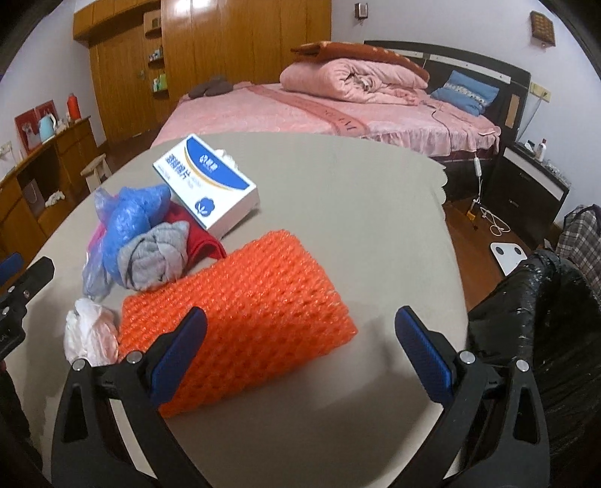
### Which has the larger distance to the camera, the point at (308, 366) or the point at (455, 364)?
The point at (308, 366).

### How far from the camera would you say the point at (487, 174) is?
Approximately 1014mm.

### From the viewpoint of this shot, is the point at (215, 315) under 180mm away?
Yes.

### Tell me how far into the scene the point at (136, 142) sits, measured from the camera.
Approximately 2296mm.

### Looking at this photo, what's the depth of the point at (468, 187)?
Approximately 1055mm.

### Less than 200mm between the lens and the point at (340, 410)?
Yes.

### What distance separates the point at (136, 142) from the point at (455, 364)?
Approximately 3521mm.

